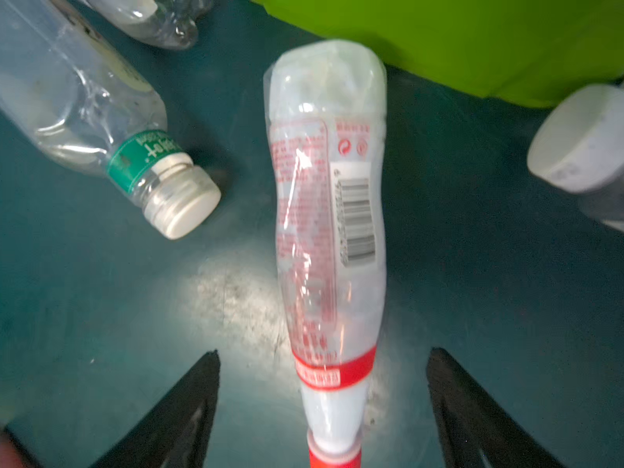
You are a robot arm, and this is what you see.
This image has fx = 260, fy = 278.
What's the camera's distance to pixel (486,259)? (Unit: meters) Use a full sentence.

Along the camera's viewing axis, pixel (486,259) is 0.151m out.

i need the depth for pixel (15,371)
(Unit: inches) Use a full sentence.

Measured from the camera, pixel (15,371) is 8.5in away.

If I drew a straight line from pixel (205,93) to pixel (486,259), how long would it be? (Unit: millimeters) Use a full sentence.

The straight-line distance between pixel (205,93) and pixel (486,259) is 201mm.

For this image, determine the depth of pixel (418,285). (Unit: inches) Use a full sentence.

Measured from the camera, pixel (418,285) is 6.2in away.

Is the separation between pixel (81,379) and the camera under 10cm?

No.

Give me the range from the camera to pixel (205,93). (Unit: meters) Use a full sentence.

Pixel (205,93) sits 0.172m from the camera.

